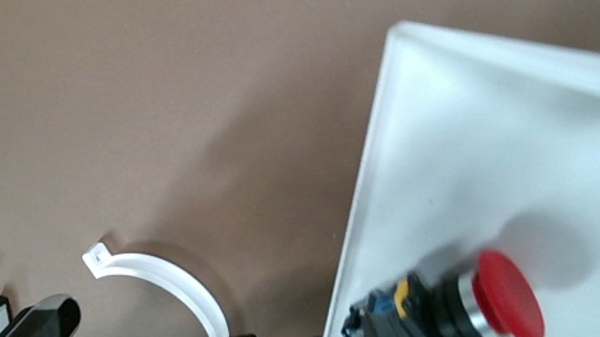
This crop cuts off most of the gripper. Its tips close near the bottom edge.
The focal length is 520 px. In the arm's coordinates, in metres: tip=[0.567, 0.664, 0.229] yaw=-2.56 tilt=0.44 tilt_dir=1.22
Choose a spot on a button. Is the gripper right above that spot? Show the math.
Button: pixel (477, 306)
Spot straight below the gripper: (349, 105)
Offset right in the image: about 0.081 m
Offset up in the image: about -0.020 m
Image right, in the arm's axes = (cos(yaw), sin(yaw)) = (cos(-2.56), sin(-2.56)) = (-0.836, -0.549)
Image up, in the arm's axes = (-sin(yaw), cos(yaw)) = (0.549, -0.836)
Move = offset right * image right + offset up * image up = 0.081 * (-0.836, -0.549) + (-0.020) * (0.549, -0.836) = (-0.079, -0.028) m
Target = tip + move = (0.567, 0.664) + (-0.079, -0.028) = (0.488, 0.636) m
Length of the move = sqrt((-0.079)^2 + (-0.028)^2) = 0.084 m
Lined up (within 0.02 m)? 0.084 >= 0.02, so no
